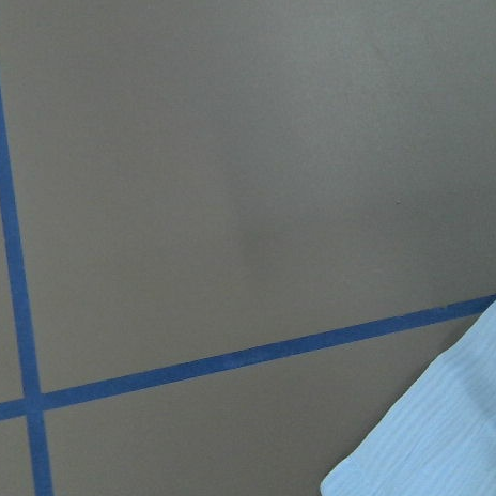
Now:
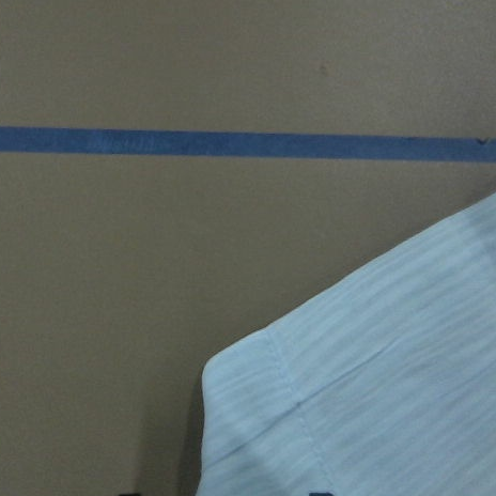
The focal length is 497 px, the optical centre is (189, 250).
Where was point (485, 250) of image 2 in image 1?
[456, 382]
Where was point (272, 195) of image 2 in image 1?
[335, 373]
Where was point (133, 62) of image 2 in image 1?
[239, 306]
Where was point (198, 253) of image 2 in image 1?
[303, 418]
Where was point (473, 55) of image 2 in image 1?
[430, 256]
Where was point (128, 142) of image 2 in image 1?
[249, 358]
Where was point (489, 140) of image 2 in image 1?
[447, 311]
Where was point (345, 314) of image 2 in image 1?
[389, 437]
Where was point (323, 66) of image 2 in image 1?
[347, 284]
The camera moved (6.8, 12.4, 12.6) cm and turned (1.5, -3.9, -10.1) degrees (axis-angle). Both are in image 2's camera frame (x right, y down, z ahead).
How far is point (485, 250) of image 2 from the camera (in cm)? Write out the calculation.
Same point in image 1: (456, 382)
Lens distortion: small
Corrected for the turn = (456, 382) rotated by (-1.5, 3.9, 10.1) degrees = (473, 452)
Parallax in y = 452 - 250 = 202 px
Pixels from centre = 452 - 250 = 202 px
Depth = (focal length * move down - pixels from centre * move ahead) / parallax = (497 * 12.4 - 202 * 12.6) / 202 = (6162.8 - 2545.2) / 202 = 3617.6 / 202 = 17.9 cm
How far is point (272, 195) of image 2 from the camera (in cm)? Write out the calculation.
Same point in image 1: (335, 373)
Lens distortion: small
Corrected for the turn = (335, 373) rotated by (-1.5, 3.9, 10.1) degrees = (348, 417)
Parallax in y = 417 - 195 = 222 px
Pixels from centre = 417 - 250 = 167 px
Depth = (focal length * move down - pixels from centre * move ahead) / parallax = (497 * 12.4 - 167 * 12.6) / 222 = (6162.8 - 2104.2) / 222 = 4058.6 / 222 = 18.3 cm
